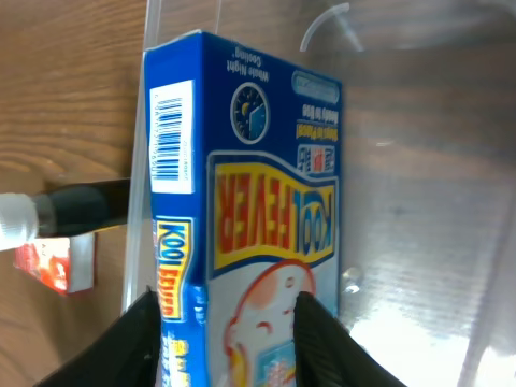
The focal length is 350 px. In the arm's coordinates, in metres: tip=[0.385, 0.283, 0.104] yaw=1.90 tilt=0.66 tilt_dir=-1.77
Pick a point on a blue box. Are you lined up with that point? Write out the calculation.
Blue box: at (252, 204)
Spot straight below the gripper: (318, 256)
Error right in the image ~ -0.010 m
Error up in the image ~ 0.027 m
Image right, in the arm's axes = (cos(yaw), sin(yaw)) = (cos(1.90), sin(1.90)) = (-0.323, 0.946)
Image up, in the arm's axes = (-sin(yaw), cos(yaw)) = (-0.946, -0.323)
Move = error right * image right + error up * image up = -0.010 * (-0.323, 0.946) + 0.027 * (-0.946, -0.323) = (-0.022, -0.018) m
Goal = tip + move = (0.385, 0.283) + (-0.022, -0.018) = (0.363, 0.265) m
Distance to move = sqrt((-0.022)**2 + (-0.018)**2) = 0.028 m
Lined up (within 0.02 m)? 0.028 >= 0.02, so no
